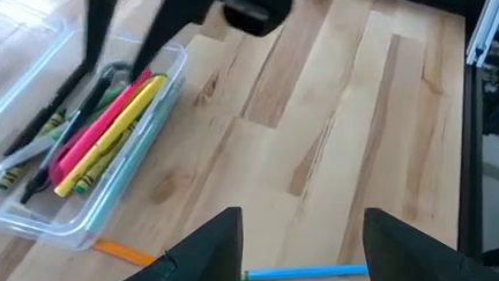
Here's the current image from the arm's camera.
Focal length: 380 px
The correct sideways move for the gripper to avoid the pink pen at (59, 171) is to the right.
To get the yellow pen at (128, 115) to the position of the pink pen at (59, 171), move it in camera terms 1.7 inches to the left, 2.0 inches down and 1.4 inches back.
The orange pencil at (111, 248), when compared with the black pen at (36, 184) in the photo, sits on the right.
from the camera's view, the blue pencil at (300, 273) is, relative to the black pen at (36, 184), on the right.
